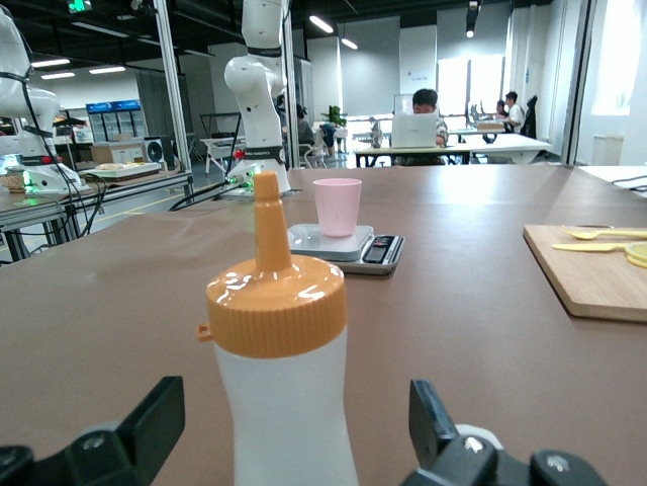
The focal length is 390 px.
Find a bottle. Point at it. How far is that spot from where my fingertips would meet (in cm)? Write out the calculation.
Where the fingertips would meet: pixel (300, 387), depth ≈ 16.4 cm
Bottle: pixel (275, 328), depth ≈ 12.5 cm
Ahead = object depth − fingertip depth = 12.5 − 16.4 = -3.9 cm
Right of the fingertips ≈ -0.5 cm
Down from the fingertips ≈ -3.3 cm
Distance = √(ahead² + right² + down²) = √((-3.9)² + (-0.5)² + (-3.3)²) = 5.1 cm
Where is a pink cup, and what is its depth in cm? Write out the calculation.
Location: (336, 194)
Opposite edges: (316, 207), (358, 207)
Size in pixels = 358 − 316 = 42 px
Real size ≈ 6.4 cm
Distance from the camera = focal length × real size / size in pixels = 390 × 6.4 / 42 = 59.4 cm
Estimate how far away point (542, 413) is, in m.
0.286
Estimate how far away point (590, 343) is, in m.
0.368
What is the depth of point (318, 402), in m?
0.140
